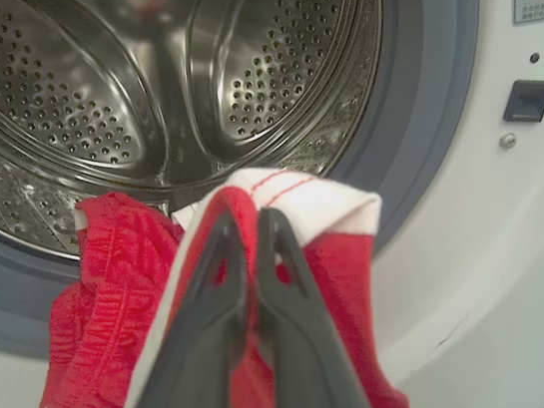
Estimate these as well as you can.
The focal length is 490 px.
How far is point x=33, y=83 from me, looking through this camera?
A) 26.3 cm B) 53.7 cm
B)
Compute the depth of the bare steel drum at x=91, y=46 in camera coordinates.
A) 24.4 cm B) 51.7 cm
B)
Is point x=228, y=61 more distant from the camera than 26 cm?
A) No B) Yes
B)
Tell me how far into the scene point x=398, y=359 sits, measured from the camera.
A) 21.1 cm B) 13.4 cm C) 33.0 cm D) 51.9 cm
C)
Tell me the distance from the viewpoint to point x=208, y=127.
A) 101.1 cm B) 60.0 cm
B)
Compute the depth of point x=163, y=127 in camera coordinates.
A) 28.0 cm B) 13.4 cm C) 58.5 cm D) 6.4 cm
C)
